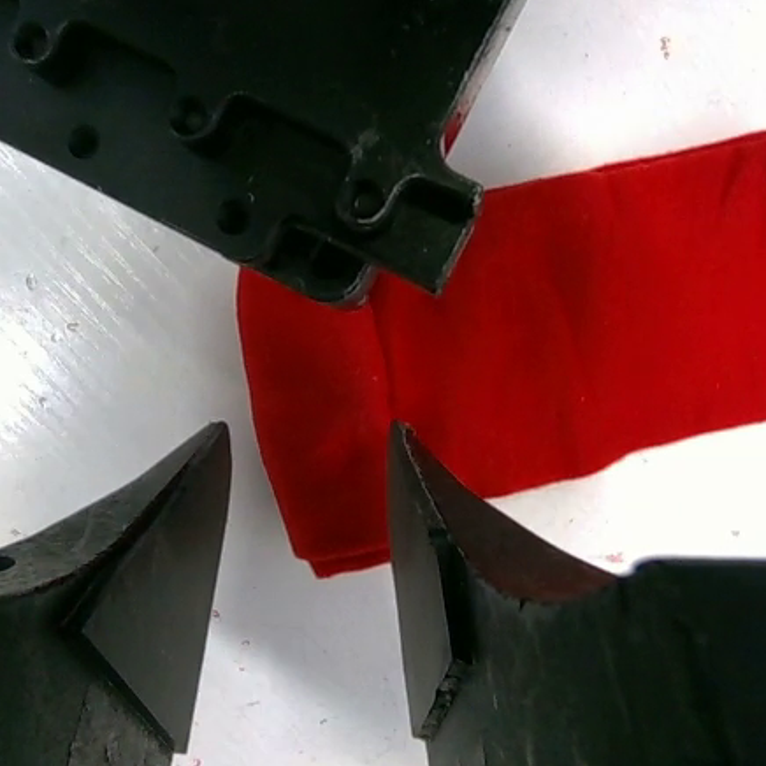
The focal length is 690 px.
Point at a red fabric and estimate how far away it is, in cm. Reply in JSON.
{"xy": [654, 301], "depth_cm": 19.0}
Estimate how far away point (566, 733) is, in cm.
4.5
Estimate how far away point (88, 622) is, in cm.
6.7
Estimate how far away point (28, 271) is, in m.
0.166
